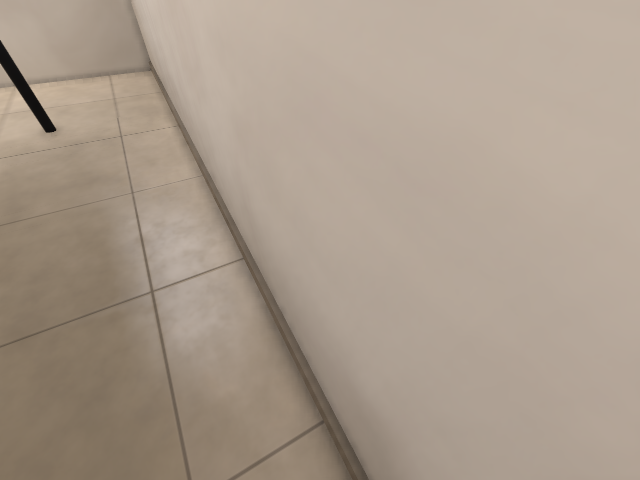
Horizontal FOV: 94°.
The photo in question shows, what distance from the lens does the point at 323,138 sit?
22.4 centimetres

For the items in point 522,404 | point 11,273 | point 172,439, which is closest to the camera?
point 522,404

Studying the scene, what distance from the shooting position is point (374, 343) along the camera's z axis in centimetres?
26.7

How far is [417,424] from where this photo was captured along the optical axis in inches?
9.62

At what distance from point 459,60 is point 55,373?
0.828 meters

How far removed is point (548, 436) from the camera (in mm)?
132

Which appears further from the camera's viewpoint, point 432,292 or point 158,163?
point 158,163

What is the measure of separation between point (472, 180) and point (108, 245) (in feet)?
3.192

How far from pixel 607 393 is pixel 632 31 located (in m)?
0.112

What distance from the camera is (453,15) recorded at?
108 millimetres

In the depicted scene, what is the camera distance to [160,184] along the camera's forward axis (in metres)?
1.043

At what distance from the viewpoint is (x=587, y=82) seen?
82 millimetres

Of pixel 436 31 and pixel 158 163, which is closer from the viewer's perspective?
pixel 436 31

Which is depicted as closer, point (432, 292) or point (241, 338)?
point (432, 292)

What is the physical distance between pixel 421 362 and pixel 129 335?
677 millimetres

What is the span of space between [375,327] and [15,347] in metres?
0.802

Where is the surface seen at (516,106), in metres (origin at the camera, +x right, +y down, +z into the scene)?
(0.066, -0.045, 0.099)

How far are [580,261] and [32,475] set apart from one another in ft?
2.542

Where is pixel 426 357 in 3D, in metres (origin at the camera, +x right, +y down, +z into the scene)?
(0.071, 0.079, 0.199)

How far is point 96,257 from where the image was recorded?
80.5 centimetres

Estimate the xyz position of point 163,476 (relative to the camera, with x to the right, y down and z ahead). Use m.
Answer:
(-0.258, 0.390, 0.488)

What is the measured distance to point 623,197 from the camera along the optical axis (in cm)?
8.3

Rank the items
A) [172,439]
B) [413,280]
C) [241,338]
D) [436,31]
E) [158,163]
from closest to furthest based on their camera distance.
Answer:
[436,31], [413,280], [172,439], [241,338], [158,163]
